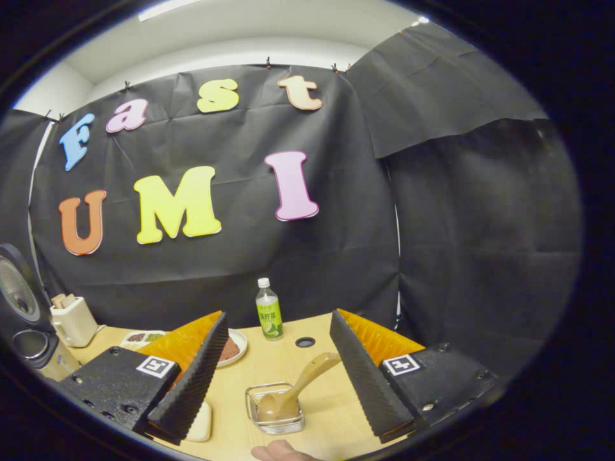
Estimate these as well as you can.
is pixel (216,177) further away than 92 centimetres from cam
No.
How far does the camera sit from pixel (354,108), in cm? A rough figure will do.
Around 82 centimetres.
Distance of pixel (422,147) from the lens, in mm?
Around 634 millimetres.
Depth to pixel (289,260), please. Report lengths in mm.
Around 770 millimetres.
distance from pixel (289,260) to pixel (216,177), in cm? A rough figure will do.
Around 46 centimetres.
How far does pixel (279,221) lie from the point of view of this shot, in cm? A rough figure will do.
Around 75 centimetres.
